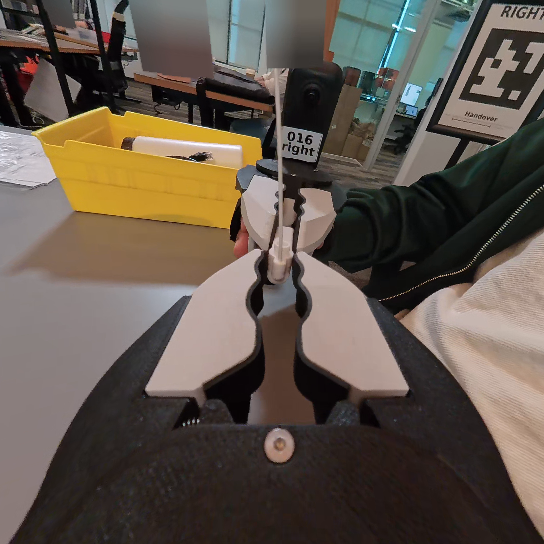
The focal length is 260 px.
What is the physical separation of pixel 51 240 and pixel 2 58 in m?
2.683

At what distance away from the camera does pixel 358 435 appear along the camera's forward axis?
51mm

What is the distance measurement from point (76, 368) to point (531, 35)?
1085 millimetres

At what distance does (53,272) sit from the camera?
0.287m

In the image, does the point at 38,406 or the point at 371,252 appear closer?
the point at 38,406

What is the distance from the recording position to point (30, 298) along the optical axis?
25.8cm

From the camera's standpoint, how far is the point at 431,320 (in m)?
0.297

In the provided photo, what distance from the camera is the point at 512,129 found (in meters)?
0.667

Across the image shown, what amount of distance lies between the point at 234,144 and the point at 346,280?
19.57 inches

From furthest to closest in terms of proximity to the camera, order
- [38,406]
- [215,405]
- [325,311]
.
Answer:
[38,406] → [325,311] → [215,405]

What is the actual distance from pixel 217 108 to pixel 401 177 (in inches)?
89.17

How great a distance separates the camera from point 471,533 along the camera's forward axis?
0.126 feet

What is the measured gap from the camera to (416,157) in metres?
2.641

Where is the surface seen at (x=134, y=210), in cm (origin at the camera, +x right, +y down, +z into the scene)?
(-19.8, -9.1, 38.5)

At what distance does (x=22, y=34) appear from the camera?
2522 millimetres

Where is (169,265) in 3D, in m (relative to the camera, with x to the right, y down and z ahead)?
(-0.127, -0.008, 0.329)

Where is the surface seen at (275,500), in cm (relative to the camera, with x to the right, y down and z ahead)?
(0.1, 3.8, 4.3)

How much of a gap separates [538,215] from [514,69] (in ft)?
2.196

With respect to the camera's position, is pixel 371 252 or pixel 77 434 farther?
pixel 371 252

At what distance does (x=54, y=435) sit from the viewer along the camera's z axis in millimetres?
178

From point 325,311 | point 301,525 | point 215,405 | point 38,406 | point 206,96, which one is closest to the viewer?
point 301,525

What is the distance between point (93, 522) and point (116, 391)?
27mm

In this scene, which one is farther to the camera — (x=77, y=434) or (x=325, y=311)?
(x=325, y=311)
